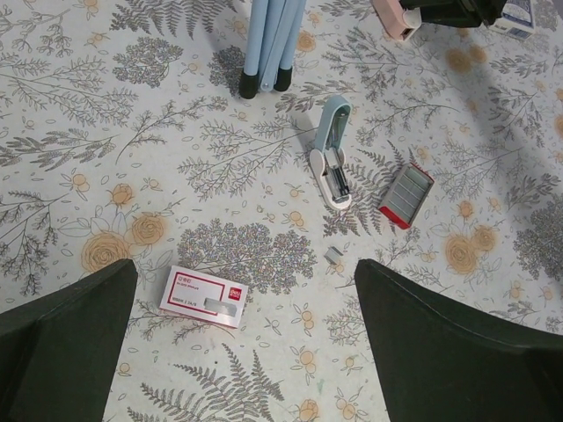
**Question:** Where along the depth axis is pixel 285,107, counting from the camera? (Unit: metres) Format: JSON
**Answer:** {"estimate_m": 0.410}

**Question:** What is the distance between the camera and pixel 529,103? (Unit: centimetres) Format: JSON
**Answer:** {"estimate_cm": 54.1}

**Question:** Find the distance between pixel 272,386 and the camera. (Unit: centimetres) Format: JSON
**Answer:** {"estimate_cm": 32.4}

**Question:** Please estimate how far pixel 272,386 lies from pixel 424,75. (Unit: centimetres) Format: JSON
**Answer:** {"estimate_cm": 41.0}

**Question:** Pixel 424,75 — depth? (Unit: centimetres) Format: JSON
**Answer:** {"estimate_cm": 49.3}

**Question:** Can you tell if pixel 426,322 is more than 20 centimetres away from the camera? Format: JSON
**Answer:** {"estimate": false}

